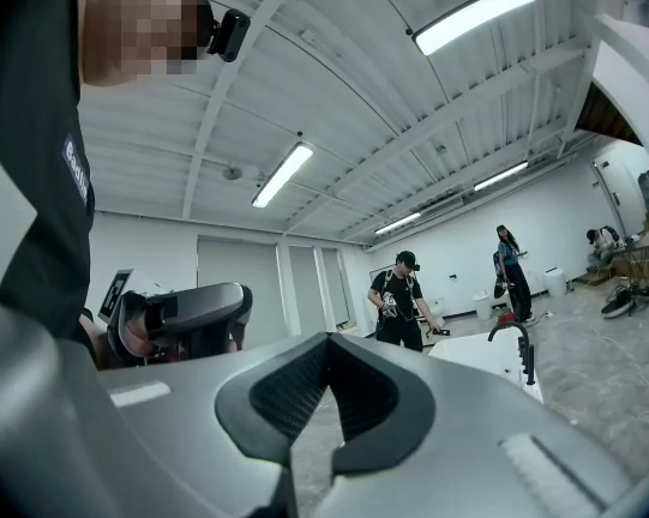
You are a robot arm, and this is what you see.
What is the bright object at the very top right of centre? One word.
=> Light
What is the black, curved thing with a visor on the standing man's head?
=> A baseball cap
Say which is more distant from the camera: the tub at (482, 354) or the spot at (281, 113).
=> The spot at (281, 113).
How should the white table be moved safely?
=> Clear it first, then lift by the edges
